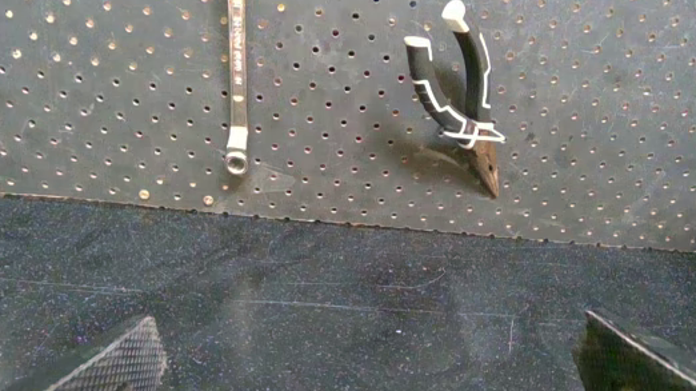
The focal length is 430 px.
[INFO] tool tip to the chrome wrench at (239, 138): 258 mm
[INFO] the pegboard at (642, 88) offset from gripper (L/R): 202 mm to the right
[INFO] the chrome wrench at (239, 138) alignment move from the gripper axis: 106 mm to the left, then 43 mm down
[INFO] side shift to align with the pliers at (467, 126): 62 mm to the right
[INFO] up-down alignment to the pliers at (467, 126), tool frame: 27 mm down
